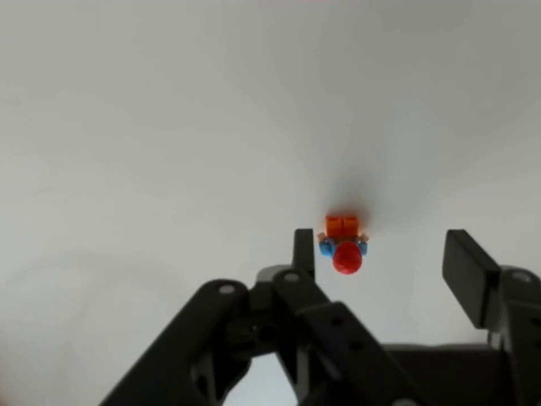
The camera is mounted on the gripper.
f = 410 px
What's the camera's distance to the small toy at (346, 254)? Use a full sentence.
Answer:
Seen from the camera, the small toy at (346, 254) lies at a depth of 6.7 in.
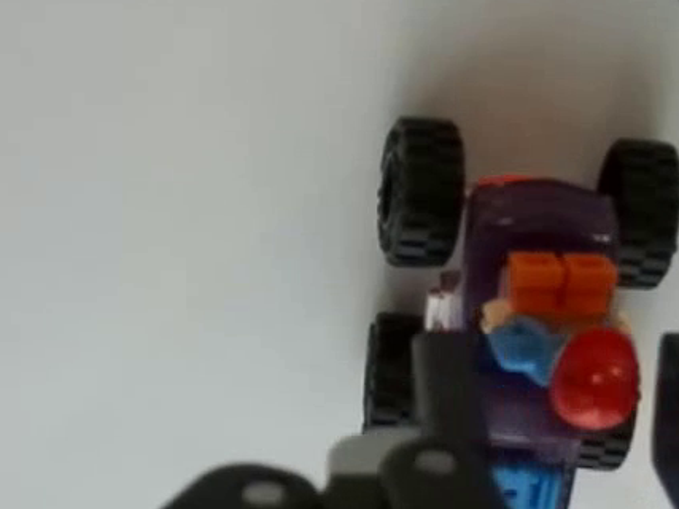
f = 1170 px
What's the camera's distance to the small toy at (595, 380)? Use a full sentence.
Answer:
Seen from the camera, the small toy at (595, 380) lies at a depth of 6.7 in.
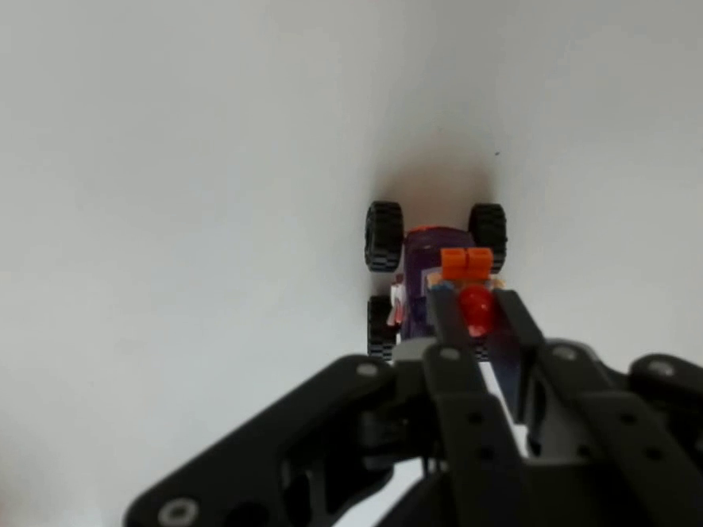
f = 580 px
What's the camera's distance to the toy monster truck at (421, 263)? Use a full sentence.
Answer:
Seen from the camera, the toy monster truck at (421, 263) lies at a depth of 7.8 in.
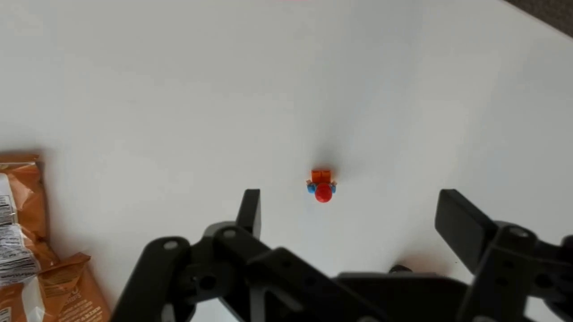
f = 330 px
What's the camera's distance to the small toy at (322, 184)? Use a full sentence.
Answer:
Seen from the camera, the small toy at (322, 184) lies at a depth of 9.3 in.
